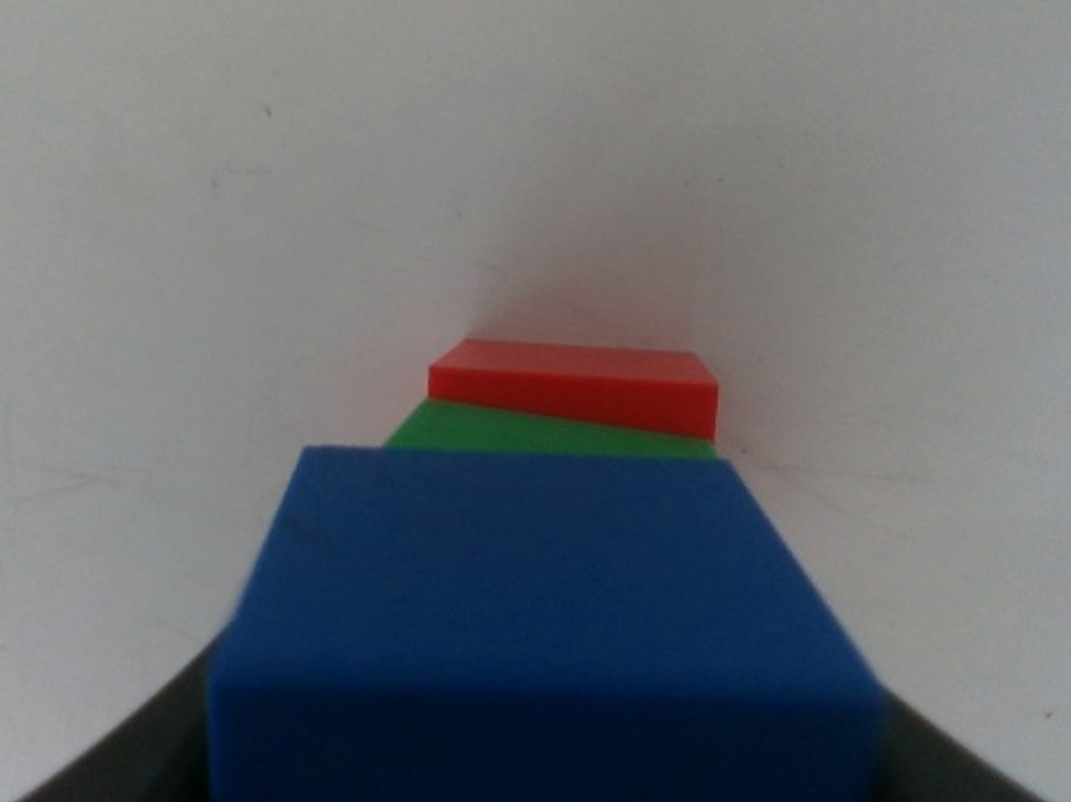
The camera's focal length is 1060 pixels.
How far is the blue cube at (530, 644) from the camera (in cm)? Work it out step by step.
Real span ≈ 6.1 cm
Opposite edges: (220, 644), (850, 644)
Span in the image = 850 - 220 = 630 px
Depth = focal length * real span / span in the image = 1060 * 6.1 / 630 = 10.3 cm
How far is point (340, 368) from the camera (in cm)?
24.5
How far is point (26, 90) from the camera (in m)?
0.242
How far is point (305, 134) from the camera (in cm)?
23.6
